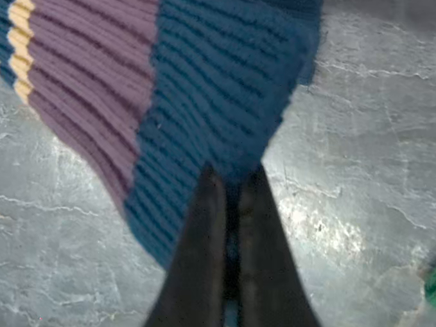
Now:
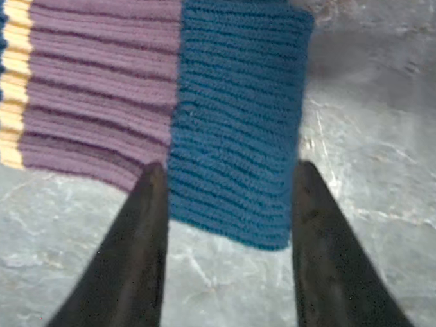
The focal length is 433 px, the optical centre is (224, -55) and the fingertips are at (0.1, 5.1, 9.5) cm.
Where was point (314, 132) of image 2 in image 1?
[338, 18]
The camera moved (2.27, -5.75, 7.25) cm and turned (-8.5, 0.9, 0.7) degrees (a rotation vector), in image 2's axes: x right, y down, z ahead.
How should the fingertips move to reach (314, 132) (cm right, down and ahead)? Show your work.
Same point in image 1: (338, 18)
Lens distortion: small
With the camera's turn undone = (338, 18) rotated by (8.5, -0.9, -0.7) degrees = (330, -48)
Disparity in y = -48 - 132 = -180 px
Pixels from centre = -48 - (-55) = 7 px
Depth = (focal length · move down - pixels from centre · move ahead) / disparity = (433 · (-5.75) - 7 · 7.25) / (-180) = (-2489.75 - 50.75) / (-180) = -2540.5 / (-180) = 14.1 cm
Right of the camera ≈ 2.9 cm
Down from the camera ≈ 5.7 cm
Offset = (right, down, depth) - fingertips = (2.9, 5.7, 14.1) - (0.1, 5.1, 9.5) = (2.8, 0.6, 4.6) cm
Between the fingers? no
